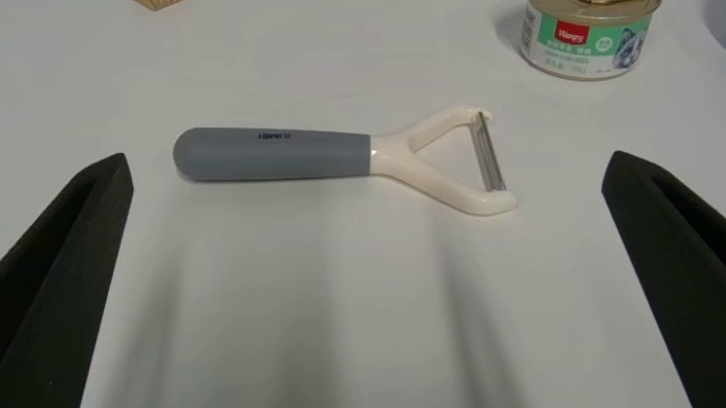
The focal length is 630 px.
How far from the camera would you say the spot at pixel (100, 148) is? Approximately 12 in.
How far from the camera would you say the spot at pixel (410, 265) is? Approximately 9 in.
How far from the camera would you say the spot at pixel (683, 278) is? Approximately 4 in.
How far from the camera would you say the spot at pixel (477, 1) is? Approximately 16 in.
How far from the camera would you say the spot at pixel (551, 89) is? Approximately 13 in.
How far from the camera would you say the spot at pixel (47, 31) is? Approximately 15 in.
